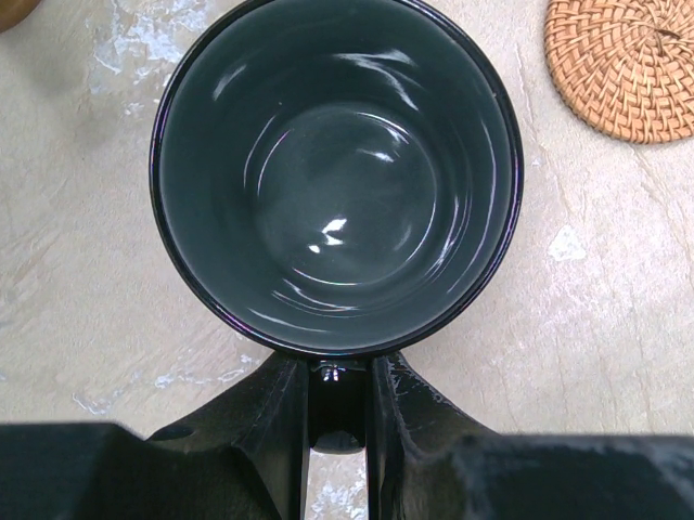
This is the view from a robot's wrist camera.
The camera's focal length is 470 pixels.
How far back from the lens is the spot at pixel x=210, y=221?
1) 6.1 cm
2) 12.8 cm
2
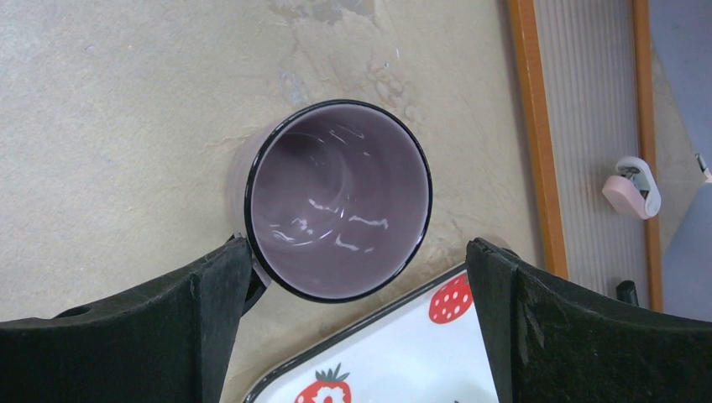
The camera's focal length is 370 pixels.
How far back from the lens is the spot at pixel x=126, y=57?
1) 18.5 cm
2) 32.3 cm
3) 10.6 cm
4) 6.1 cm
1
